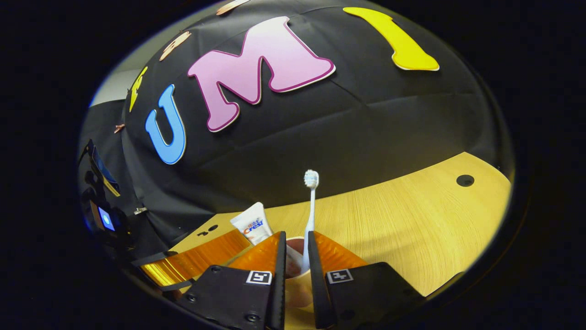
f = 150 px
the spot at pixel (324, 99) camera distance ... 10.4in
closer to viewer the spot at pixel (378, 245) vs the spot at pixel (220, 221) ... The spot at pixel (378, 245)
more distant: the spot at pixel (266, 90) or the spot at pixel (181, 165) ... The spot at pixel (181, 165)
